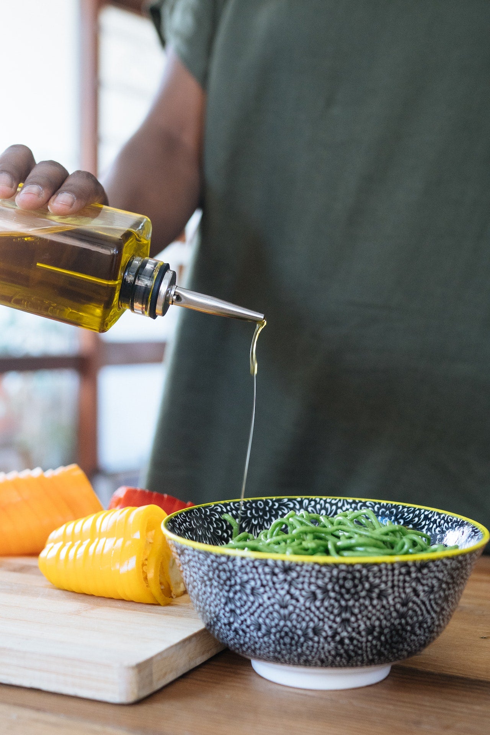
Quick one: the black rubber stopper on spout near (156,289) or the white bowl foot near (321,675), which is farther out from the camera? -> black rubber stopper on spout
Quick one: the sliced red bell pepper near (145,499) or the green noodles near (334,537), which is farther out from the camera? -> sliced red bell pepper
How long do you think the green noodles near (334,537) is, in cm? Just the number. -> 10.2
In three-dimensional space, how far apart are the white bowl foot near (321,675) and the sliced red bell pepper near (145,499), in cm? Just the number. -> 19.1
